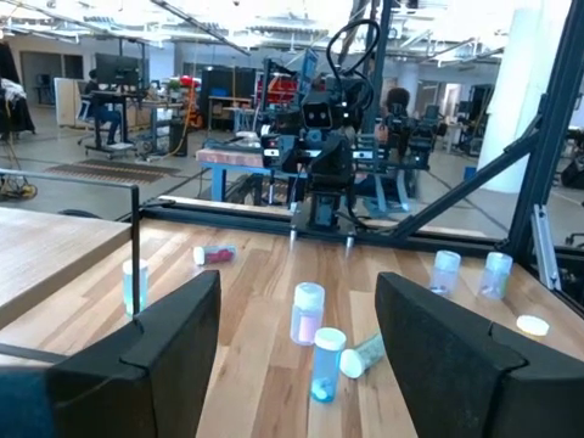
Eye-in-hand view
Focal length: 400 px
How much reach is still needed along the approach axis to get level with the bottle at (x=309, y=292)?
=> 0.273 m
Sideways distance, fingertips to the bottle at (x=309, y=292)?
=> 0.031 m to the right
